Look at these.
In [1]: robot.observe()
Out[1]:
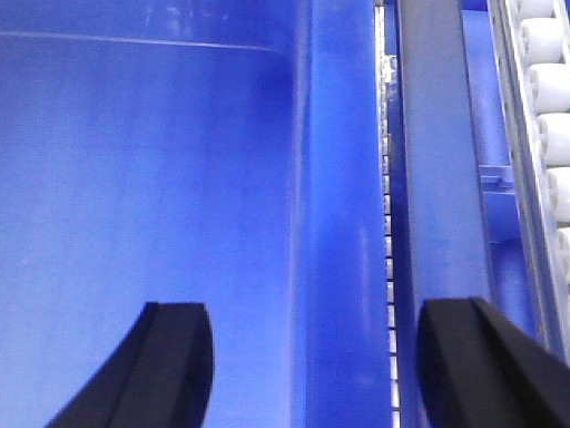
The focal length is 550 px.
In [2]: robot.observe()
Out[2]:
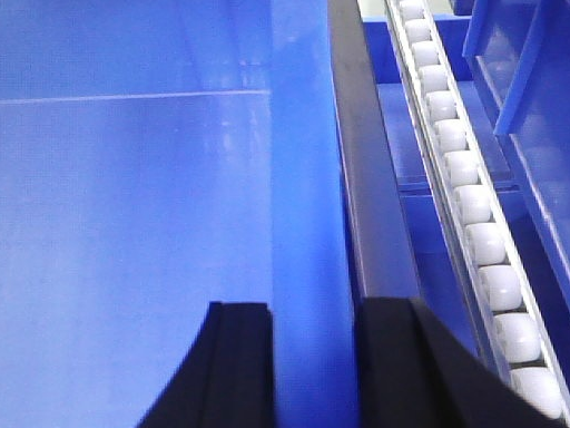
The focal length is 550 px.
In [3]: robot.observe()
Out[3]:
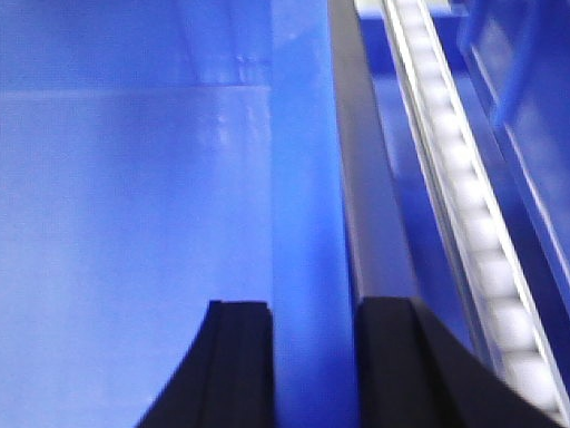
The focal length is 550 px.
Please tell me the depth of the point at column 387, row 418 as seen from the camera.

The depth is 78 millimetres.

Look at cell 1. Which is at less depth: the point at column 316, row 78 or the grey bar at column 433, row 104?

It looks like the point at column 316, row 78 is nearer.

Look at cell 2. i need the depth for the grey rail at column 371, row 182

331 millimetres from the camera.

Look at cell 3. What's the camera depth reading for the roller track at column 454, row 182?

Depth: 453 millimetres.

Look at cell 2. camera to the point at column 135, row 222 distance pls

About 295 millimetres.

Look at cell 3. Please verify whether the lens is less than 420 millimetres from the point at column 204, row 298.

yep

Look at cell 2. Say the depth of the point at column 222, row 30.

The camera is 285 millimetres from the point at column 222, row 30.

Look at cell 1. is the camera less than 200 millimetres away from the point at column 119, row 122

nope

